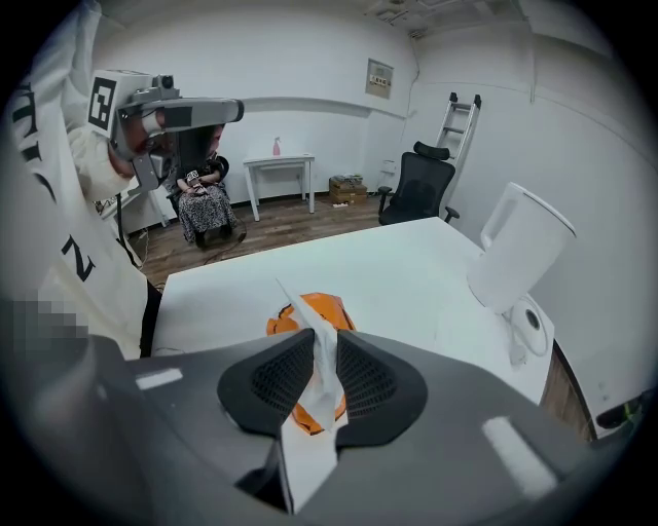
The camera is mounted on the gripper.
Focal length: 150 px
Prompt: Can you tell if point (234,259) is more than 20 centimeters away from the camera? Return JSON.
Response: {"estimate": true}

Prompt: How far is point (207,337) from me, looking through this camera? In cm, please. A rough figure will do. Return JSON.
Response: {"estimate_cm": 20}

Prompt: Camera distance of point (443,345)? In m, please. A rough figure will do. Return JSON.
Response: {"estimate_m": 0.20}

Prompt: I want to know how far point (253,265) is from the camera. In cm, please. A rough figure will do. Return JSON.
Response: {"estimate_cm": 31}

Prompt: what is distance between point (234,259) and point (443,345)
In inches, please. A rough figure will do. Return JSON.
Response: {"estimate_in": 17}

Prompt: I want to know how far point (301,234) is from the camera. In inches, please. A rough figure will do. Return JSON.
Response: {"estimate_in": 71}

